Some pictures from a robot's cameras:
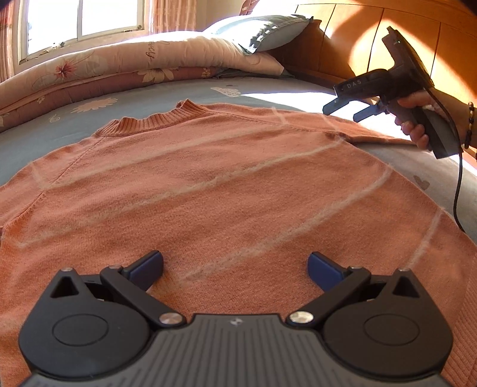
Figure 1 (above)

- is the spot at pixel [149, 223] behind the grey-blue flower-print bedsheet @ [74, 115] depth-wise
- no
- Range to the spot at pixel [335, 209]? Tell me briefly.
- The depth is 19.4 centimeters.
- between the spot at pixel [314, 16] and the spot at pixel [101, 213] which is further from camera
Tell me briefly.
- The spot at pixel [314, 16] is the farther one.
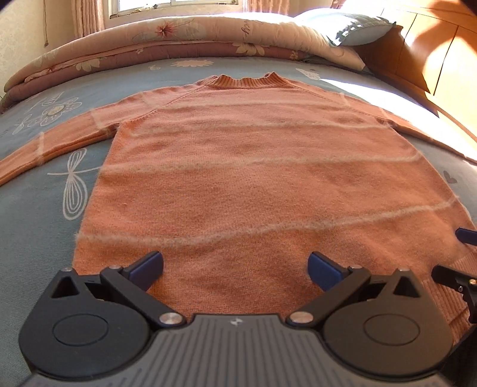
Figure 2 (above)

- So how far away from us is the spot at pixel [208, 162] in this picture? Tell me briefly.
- Somewhere near 22.9 centimeters.
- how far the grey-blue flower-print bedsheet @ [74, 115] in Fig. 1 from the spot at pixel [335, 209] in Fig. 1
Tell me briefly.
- 61.6 centimeters or so.
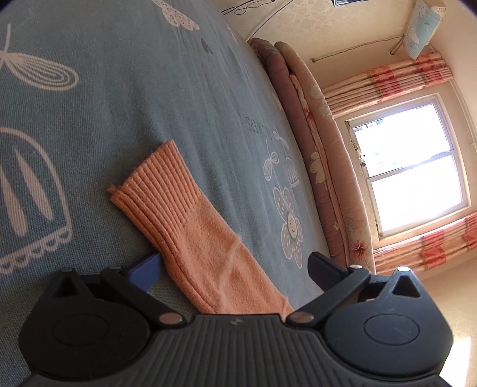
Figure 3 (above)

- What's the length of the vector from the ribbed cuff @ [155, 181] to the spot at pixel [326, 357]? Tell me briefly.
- Best guess: 14.1 centimeters.
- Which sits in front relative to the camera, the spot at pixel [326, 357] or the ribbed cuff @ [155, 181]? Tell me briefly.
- The spot at pixel [326, 357] is the nearer one.
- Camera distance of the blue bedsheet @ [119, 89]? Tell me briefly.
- Maybe 14.3 centimeters.
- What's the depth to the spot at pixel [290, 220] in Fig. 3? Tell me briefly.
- Maybe 44.0 centimeters.
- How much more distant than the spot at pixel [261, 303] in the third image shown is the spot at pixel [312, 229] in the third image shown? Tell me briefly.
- About 38.6 centimeters.
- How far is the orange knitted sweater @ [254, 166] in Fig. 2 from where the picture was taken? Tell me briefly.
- The camera is 22.8 centimeters from the orange knitted sweater @ [254, 166] in Fig. 2.
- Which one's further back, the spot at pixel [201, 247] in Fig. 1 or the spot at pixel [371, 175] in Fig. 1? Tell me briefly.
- It's the spot at pixel [371, 175] in Fig. 1.
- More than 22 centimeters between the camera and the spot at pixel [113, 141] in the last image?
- no
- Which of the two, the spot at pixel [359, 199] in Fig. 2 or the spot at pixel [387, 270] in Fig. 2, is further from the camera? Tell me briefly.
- That would be the spot at pixel [359, 199] in Fig. 2.
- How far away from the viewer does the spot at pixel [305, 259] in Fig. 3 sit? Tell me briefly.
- It's roughly 47.3 centimeters from the lens.
